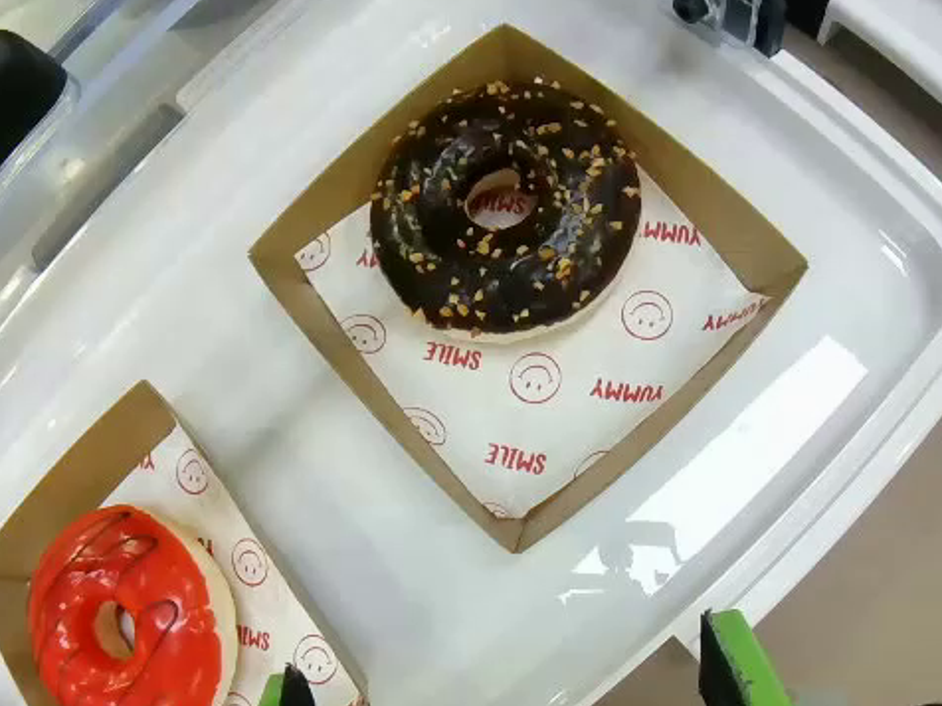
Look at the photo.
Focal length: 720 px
Teleop here, how wide is the chocolate donut at (468, 277) so I can set the jaws?
A: 0.090 m B: 0.047 m
A
If I'm looking through this camera, how far away is the chocolate donut at (468, 277)?
A: 0.220 m B: 0.451 m C: 0.925 m
A
I'm wondering how far the red-glazed donut at (143, 703) is from the white tray at (485, 647).
A: 0.085 m B: 0.124 m C: 0.265 m D: 0.181 m
B
